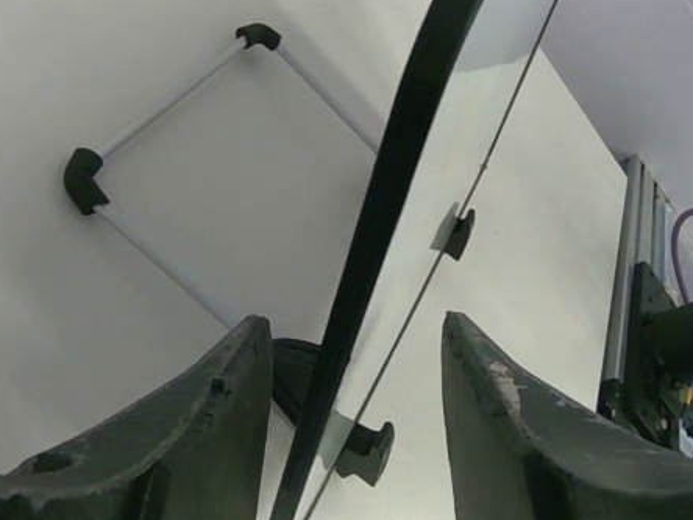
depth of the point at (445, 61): 0.08 metres
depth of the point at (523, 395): 0.09 metres
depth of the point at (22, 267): 0.23 metres
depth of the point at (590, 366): 0.50 metres
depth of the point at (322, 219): 0.34 metres
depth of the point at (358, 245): 0.10 metres
